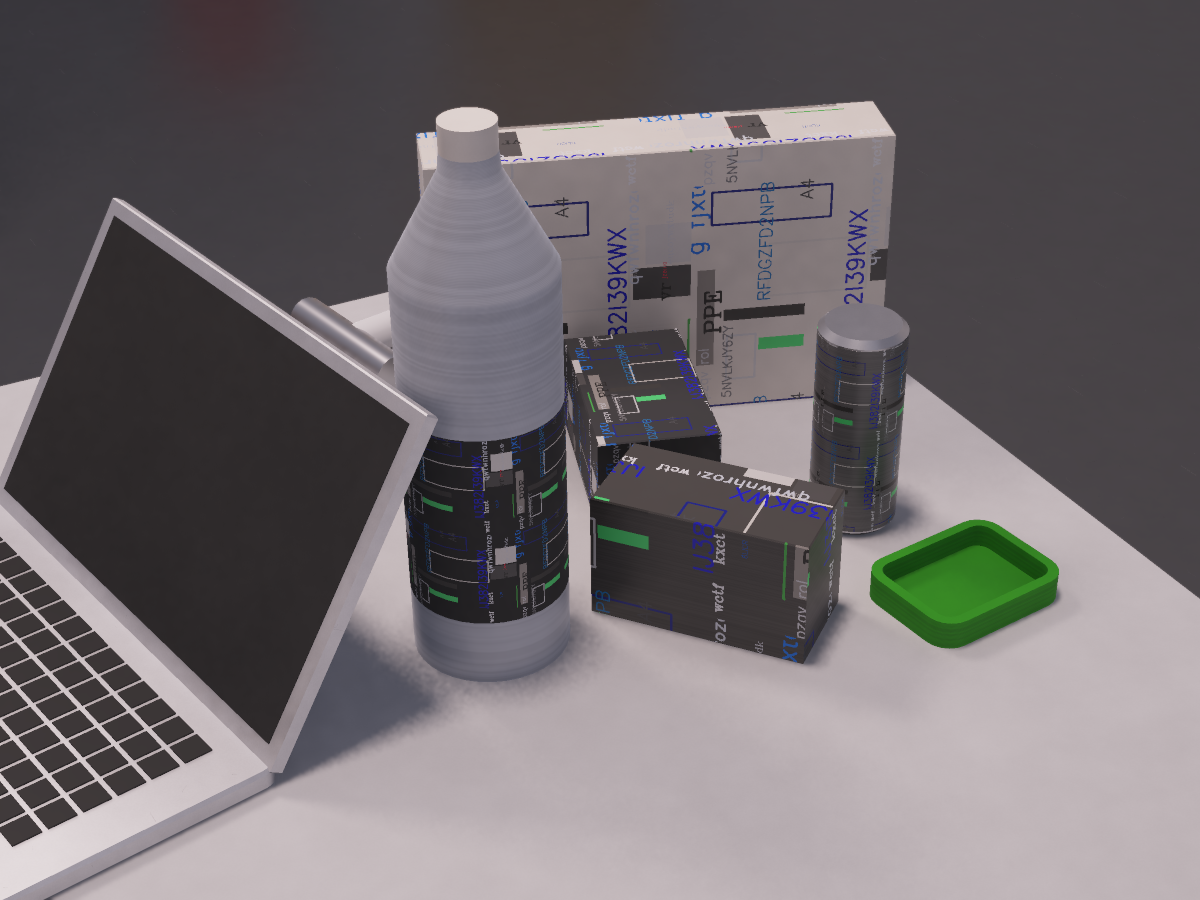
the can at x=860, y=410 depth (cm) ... 117.7
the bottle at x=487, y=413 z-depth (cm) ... 102.3
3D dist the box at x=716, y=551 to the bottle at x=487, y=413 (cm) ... 16.4
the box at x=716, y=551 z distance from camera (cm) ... 110.8
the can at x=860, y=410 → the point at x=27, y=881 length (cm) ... 52.3
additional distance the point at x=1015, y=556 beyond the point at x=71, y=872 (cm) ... 21.2
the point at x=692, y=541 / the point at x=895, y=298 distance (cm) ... 188.4
